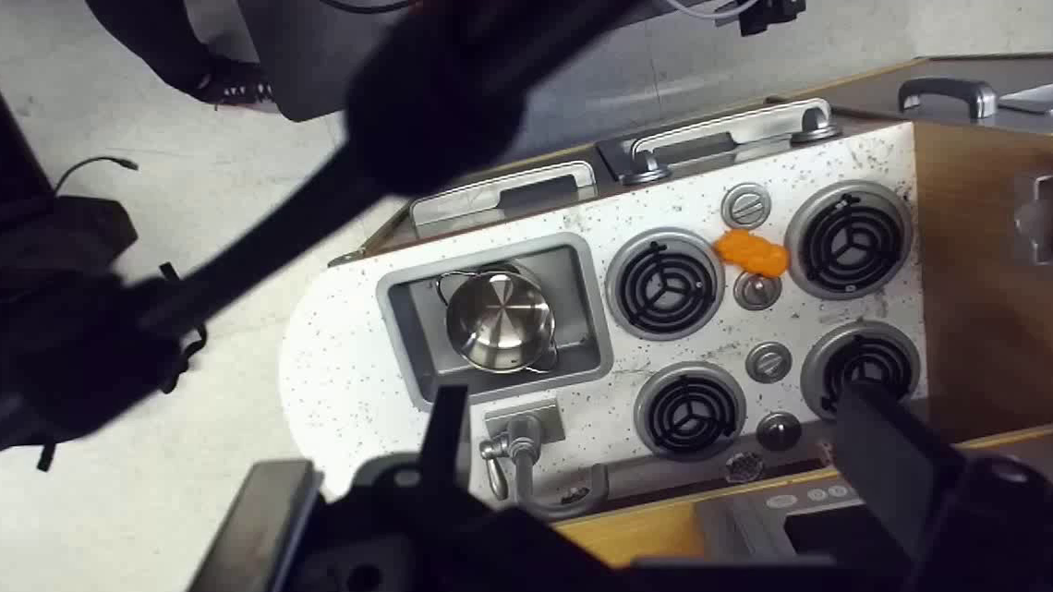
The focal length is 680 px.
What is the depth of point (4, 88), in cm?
125.5
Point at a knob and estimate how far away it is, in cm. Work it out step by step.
Location: (746, 206)
Edges: (721, 206), (770, 206)
Apparent size = 770 - 721 = 49 px
Actual size ~ 5.2 cm
Depth = focal length * actual size / apparent size = 680 * 5.2 / 49 = 72.2 cm
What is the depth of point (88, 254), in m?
1.274
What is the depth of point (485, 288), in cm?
81.3
